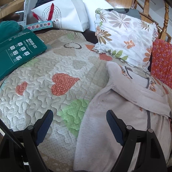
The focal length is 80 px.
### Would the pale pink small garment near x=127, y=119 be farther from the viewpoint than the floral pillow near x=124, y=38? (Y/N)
N.

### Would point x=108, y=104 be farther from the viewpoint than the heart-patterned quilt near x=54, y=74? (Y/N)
N.

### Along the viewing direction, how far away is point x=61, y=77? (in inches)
9.8 in.

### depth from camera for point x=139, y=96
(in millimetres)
245 mm.

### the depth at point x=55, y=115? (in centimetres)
16.2 cm.

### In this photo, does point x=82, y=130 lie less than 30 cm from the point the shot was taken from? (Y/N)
Y.

